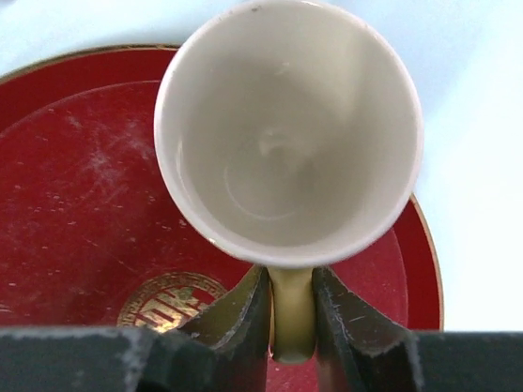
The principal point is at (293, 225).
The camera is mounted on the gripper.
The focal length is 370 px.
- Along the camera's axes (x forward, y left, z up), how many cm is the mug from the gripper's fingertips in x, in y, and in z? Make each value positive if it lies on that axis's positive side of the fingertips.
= (0.3, 0.1, 6.1)
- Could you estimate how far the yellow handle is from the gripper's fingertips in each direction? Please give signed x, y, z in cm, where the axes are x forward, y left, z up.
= (-2.8, -0.1, -1.2)
